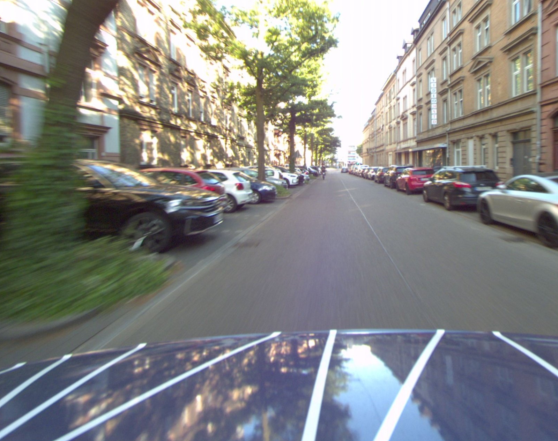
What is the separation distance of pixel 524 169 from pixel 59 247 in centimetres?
1770

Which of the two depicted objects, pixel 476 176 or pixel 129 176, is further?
pixel 476 176

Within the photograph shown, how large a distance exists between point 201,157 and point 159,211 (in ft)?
70.7

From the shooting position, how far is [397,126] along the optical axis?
138 feet

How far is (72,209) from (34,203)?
0.43m

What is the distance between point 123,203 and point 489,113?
19023mm

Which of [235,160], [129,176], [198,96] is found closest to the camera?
[129,176]

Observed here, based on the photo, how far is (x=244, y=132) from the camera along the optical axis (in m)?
37.7

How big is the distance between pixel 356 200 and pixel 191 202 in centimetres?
987

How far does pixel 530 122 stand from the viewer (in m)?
12.5

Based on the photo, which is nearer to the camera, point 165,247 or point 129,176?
point 165,247

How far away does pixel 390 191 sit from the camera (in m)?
19.4

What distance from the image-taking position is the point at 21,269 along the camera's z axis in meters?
4.36

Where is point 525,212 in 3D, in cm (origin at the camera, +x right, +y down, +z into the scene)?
(492, -11, 567)

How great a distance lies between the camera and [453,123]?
71.4 ft

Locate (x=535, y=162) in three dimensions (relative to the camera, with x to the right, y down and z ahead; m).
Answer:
(11.57, -2.48, 12.37)

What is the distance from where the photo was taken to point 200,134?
84.4 feet

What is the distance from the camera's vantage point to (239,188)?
36.2 feet

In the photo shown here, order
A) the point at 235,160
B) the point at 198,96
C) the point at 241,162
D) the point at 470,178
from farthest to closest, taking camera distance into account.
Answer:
the point at 241,162
the point at 235,160
the point at 198,96
the point at 470,178

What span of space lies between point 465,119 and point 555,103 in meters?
9.35

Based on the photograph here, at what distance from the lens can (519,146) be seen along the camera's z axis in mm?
14115

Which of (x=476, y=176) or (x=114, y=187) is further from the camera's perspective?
(x=476, y=176)

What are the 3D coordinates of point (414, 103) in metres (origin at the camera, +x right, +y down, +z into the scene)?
(15.56, -13.23, 32.92)
